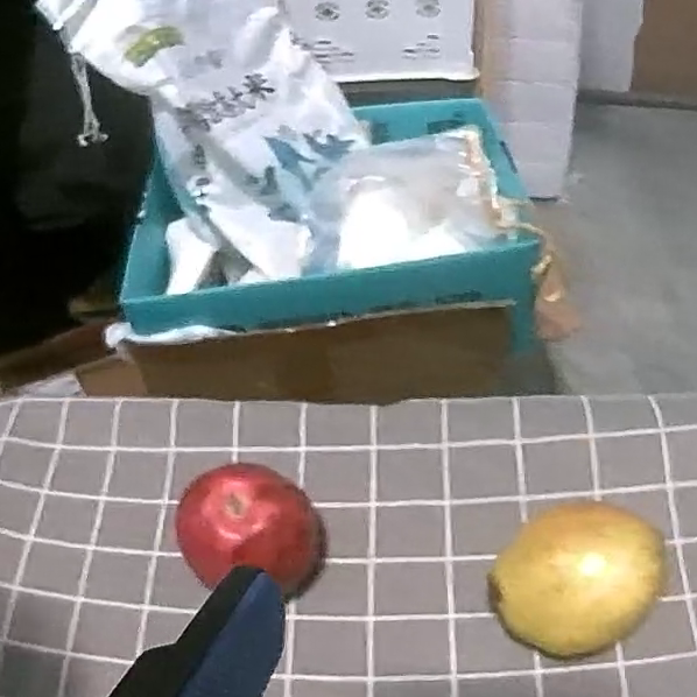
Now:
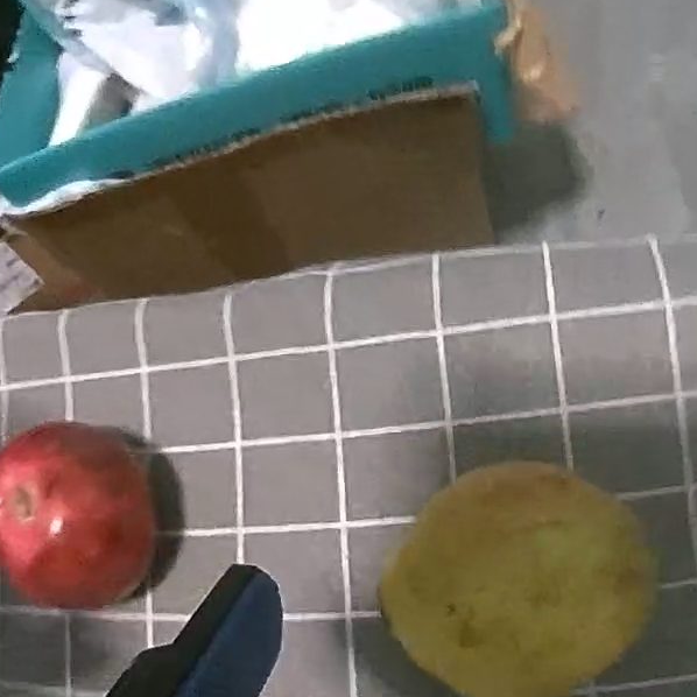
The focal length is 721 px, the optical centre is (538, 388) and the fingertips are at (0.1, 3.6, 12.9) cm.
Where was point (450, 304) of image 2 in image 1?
[526, 426]
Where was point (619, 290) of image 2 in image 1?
[632, 423]
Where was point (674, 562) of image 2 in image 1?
[669, 586]
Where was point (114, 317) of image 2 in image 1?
[282, 412]
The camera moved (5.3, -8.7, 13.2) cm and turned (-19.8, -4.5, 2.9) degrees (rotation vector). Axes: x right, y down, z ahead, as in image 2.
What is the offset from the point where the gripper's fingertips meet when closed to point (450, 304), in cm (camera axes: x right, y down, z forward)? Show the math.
In image 1: (526, 426)
Lens distortion: small
Without the rotation = (526, 426) rotated by (19.8, 4.5, -2.9) degrees = (579, 169)
Shift in y = 169 − 304 = -135 px
Pixels from centre = 169 − 388 = -219 px
Depth = (focal length × move down − pixels from centre × move ahead) ÷ shift = (721 × (-8.7) − (-219) × 13.2) ÷ (-135) = (-6272.7 − (-2890.8)) ÷ (-135) = -3381.9 ÷ (-135) = 25.1 cm
Right of the camera = (x − centre x) × depth ÷ focal length = (450 − 538) × 25.1 ÷ 721 = -3.1 cm
Down from the camera = (y − centre y) × depth ÷ focal length = (304 − 388) × 25.1 ÷ 721 = -2.9 cm
Offset = (right, down, depth) − fingertips = (-3.1, -2.9, 25.1) − (0.1, 3.6, 12.9) = (-3.2, -6.5, 12.2) cm
Between the fingers? no
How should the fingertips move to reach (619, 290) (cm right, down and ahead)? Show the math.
In image 1: (632, 423)
Lens distortion: small
Without the rotation = (632, 423) rotated by (19.8, 4.5, -2.9) degrees = (692, 159)
Shift in y = 159 − 290 = -131 px
Pixels from centre = 159 − 388 = -229 px
Depth = (focal length × move down − pixels from centre × move ahead) ÷ shift = (721 × (-8.7) − (-229) × 13.2) ÷ (-131) = (-6272.7 − (-3022.8)) ÷ (-131) = -3249.9 ÷ (-131) = 24.8 cm
Right of the camera = (x − centre x) × depth ÷ focal length = (619 − 538) × 24.8 ÷ 721 = 2.8 cm
Down from the camera = (y − centre y) × depth ÷ focal length = (290 − 388) × 24.8 ÷ 721 = -3.4 cm
Offset = (right, down, depth) − fingertips = (2.8, -3.4, 24.8) − (0.1, 3.6, 12.9) = (2.7, -7.0, 11.9) cm
Between the fingers? no
